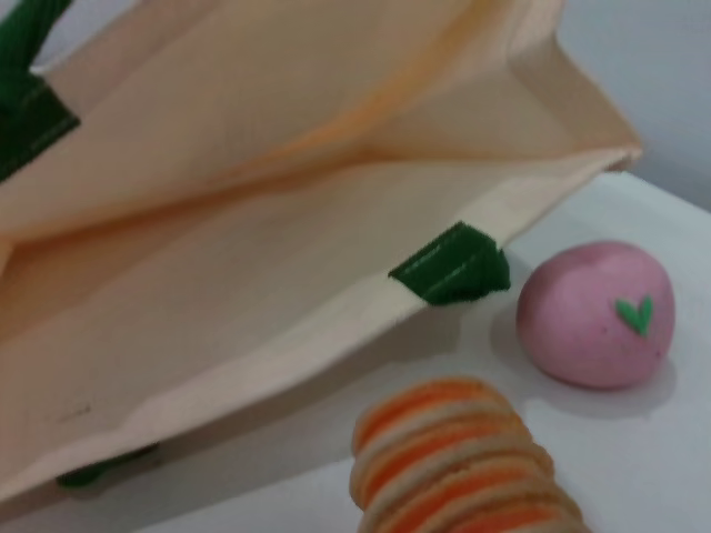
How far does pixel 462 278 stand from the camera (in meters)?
0.281

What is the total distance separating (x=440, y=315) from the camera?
36.0 cm

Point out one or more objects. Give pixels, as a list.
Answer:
- bread (467,465)
- open bag (222,221)
